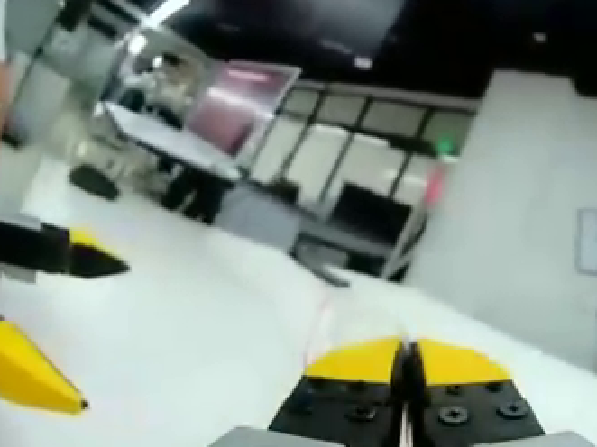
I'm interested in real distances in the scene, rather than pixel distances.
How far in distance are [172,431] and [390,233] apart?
3.092 meters

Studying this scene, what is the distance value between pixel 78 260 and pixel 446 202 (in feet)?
10.133

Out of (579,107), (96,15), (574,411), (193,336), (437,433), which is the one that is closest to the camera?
(437,433)

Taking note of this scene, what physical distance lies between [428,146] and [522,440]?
433.1 cm

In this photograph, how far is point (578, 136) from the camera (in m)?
2.365

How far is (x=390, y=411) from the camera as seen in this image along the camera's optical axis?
0.073m

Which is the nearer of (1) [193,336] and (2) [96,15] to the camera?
(1) [193,336]

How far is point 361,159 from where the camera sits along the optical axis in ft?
15.110

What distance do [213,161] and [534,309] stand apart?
2.604 m

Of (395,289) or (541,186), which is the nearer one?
(395,289)

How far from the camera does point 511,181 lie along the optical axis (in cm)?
267.3

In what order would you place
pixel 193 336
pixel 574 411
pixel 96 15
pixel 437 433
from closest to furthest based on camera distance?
pixel 437 433 → pixel 193 336 → pixel 574 411 → pixel 96 15

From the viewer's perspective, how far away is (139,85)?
4.315 meters

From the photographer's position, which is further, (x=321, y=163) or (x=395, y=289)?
(x=321, y=163)

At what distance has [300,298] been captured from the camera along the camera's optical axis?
64.6 cm

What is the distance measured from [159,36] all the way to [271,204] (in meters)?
3.864

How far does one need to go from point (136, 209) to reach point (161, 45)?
5.264 meters

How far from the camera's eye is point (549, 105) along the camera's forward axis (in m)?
2.550

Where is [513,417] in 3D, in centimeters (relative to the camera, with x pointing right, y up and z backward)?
(3.9, -4.1, -6.1)

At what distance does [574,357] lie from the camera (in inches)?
81.84

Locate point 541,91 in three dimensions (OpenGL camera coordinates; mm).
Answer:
(2031, 1102, -2610)

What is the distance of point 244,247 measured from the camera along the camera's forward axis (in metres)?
0.818

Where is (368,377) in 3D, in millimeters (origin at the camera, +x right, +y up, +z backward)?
(15, -38, -87)
